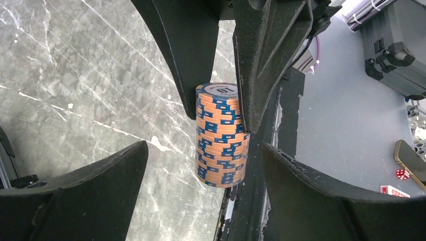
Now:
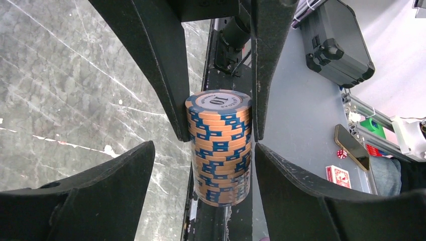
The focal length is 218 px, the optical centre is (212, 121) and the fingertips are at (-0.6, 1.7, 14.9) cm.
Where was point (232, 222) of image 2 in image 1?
[268, 229]
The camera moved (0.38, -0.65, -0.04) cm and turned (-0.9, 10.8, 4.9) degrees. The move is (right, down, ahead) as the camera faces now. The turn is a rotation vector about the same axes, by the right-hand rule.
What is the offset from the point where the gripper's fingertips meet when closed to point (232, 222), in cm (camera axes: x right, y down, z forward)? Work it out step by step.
Match in image 1: (268, 229)
Lens distortion: small
Corrected for the turn = (268, 229) rotated by (0.9, -10.8, -4.9) degrees = (234, 218)
Disparity in y = 218 - 222 = -4 px, too small to triangulate
Depth: about 35.5 cm
Right of the camera: about 3.4 cm
Down from the camera: about 16.6 cm
From the fingertips = (right, down, depth) - fingertips = (3.4, 16.6, 35.5) - (-0.6, 1.7, 14.9) = (4.0, 14.9, 20.6) cm
Between the fingers? no
